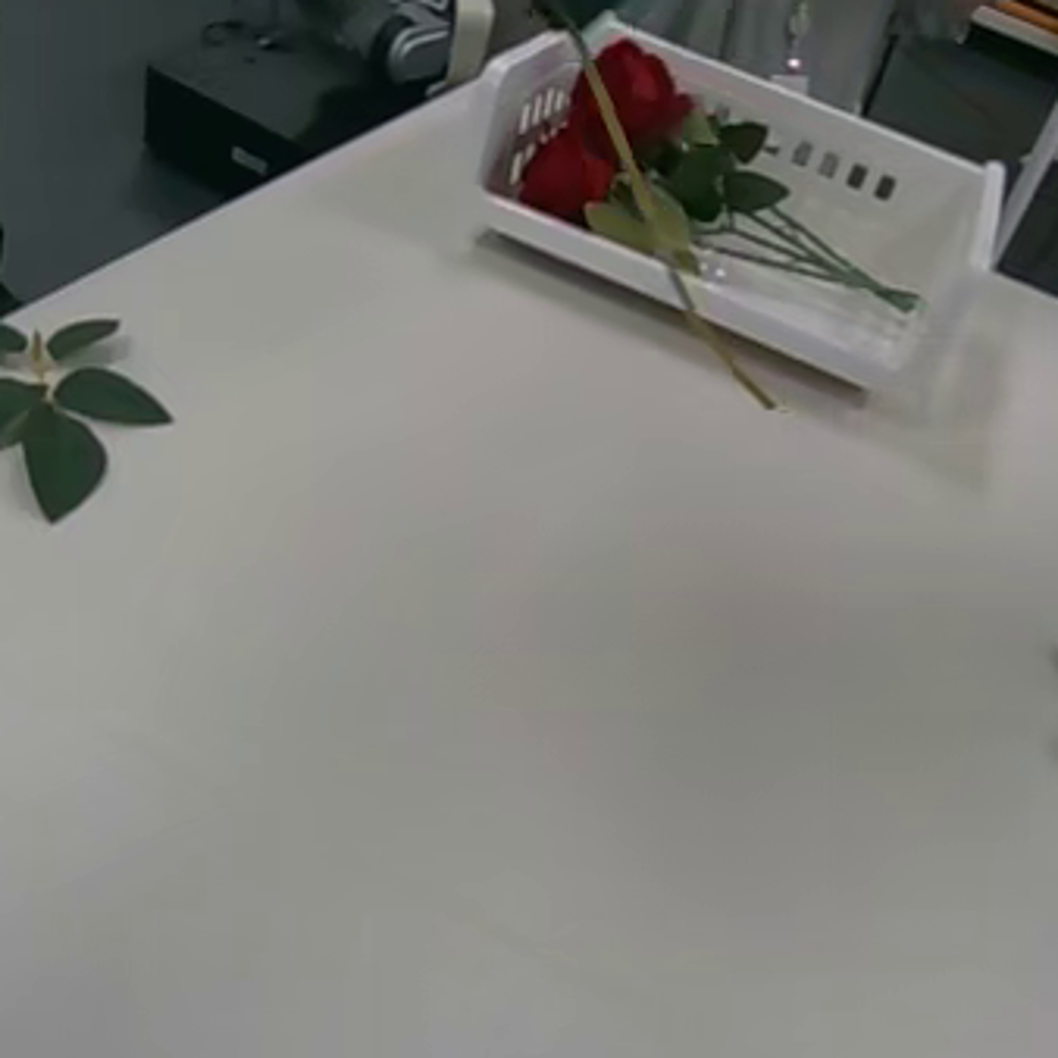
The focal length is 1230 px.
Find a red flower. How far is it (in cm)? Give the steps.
Location: (564, 173)
Edges: (541, 210), (593, 148)
Span in pixels = √((593 − 541)² + (210 − 148)²) = 81 px
Real span ≈ 6.0 cm
Distance = focal length × real span ÷ span in pixels = 1230 × 6.0 ÷ 81 = 91.1 cm
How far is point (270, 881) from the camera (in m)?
0.442
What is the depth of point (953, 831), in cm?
55.5
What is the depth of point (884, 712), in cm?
60.6
